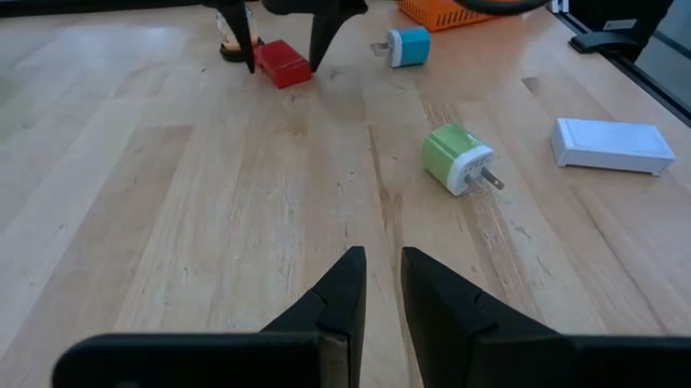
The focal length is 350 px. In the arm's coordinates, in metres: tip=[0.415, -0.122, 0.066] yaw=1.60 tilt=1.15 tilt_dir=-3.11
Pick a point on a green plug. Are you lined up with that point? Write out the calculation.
Green plug: at (459, 157)
Going straight down, the gripper lands at: (374, 348)
Gap right in the picture ≈ 0.053 m
Gap up in the picture ≈ 0.093 m
Picture right, in the arm's axes = (cos(yaw), sin(yaw)) = (cos(1.60), sin(1.60)) = (-0.029, 1.000)
Picture up, in the arm's axes = (-sin(yaw), cos(yaw)) = (-1.000, -0.029)
Move = gap right · picture right + gap up · picture up = 0.053 · (-0.029, 1.000) + 0.093 · (-1.000, -0.029) = (-0.095, 0.050) m
Target = tip + move = (0.415, -0.122) + (-0.095, 0.050) = (0.320, -0.072) m
Length of the move = √((-0.095)² + 0.050²) = 0.107 m
Lined up (within 0.02 m)? 0.107 ≥ 0.02, so no
